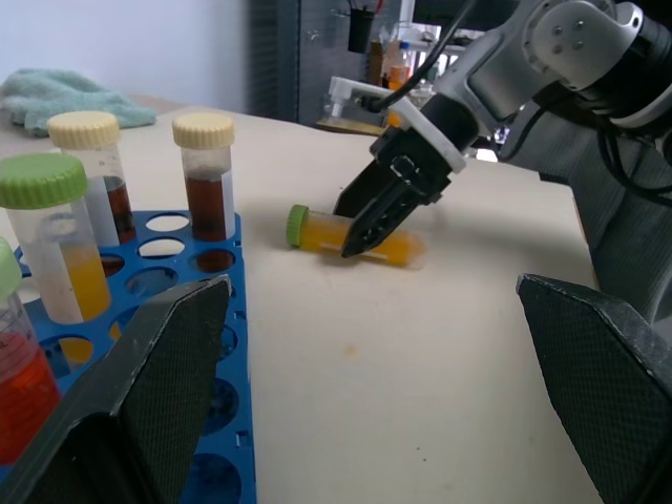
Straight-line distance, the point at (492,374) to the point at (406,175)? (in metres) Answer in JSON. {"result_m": 0.143}
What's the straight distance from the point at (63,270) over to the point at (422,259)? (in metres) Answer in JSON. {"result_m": 0.252}
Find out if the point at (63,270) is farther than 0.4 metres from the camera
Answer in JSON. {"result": false}
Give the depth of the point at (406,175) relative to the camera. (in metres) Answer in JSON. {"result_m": 0.294}
